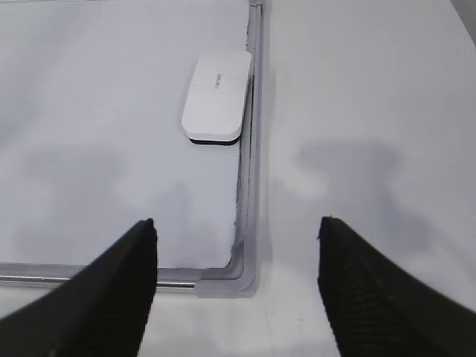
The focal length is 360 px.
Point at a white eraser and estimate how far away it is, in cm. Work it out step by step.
Position in the image: (213, 109)
Endpoints: (188, 91), (245, 99)
Size in pixels = sqrt((245 - 188)^2 + (99 - 91)^2) = 58 px
True size: about 6.3 cm
Distance = focal length * true size / size in pixels = 360 * 6.3 / 58 = 39.1 cm
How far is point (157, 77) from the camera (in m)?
0.459
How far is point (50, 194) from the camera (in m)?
0.365
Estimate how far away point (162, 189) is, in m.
0.362
